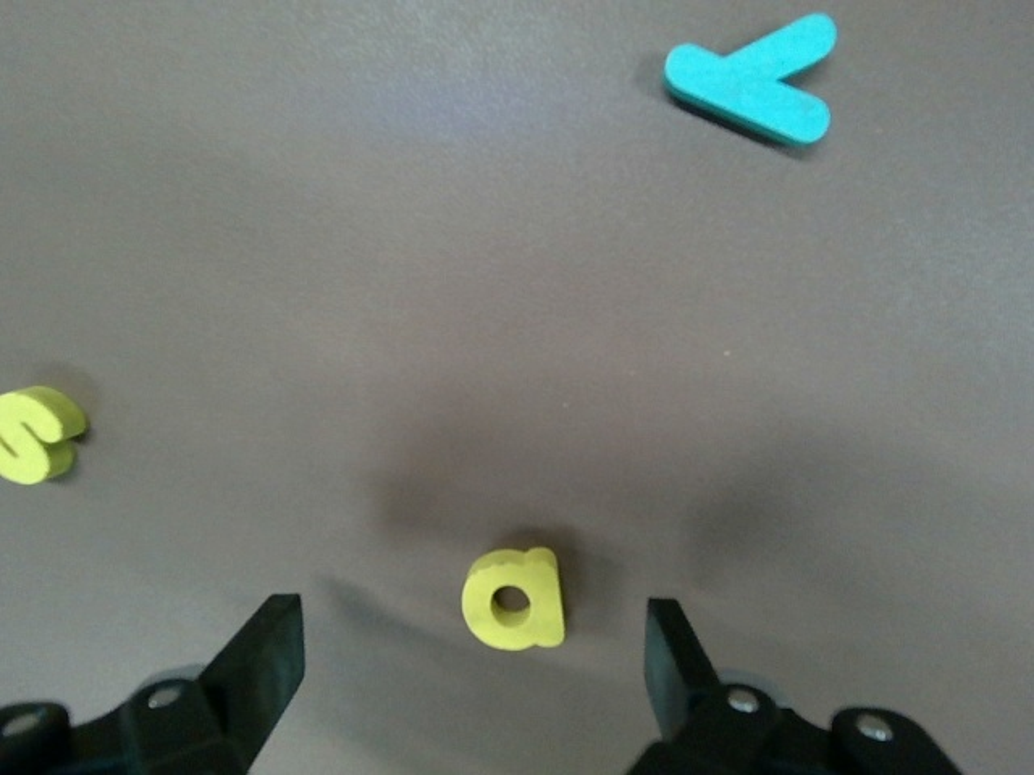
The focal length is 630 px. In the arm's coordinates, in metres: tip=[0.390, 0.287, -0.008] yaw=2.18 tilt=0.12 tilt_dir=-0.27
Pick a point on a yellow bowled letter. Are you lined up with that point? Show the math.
Yellow bowled letter: at (516, 598)
Going straight down, the gripper lands at: (479, 617)
Gap right in the image ≈ 0.010 m
Gap up in the image ≈ 0.006 m
Image right, in the arm's axes = (cos(yaw), sin(yaw)) = (cos(2.18), sin(2.18)) = (-0.572, 0.820)
Image up, in the arm's axes = (-sin(yaw), cos(yaw)) = (-0.820, -0.572)
Move = gap right * image right + gap up * image up = 0.010 * (-0.572, 0.820) + 0.006 * (-0.820, -0.572) = (-0.011, 0.005) m
Target = tip + move = (0.390, 0.287) + (-0.011, 0.005) = (0.379, 0.292) m
Length of the move = sqrt((-0.011)^2 + 0.005^2) = 0.012 m
Lined up (within 0.02 m)? 0.012 < 0.02, so yes
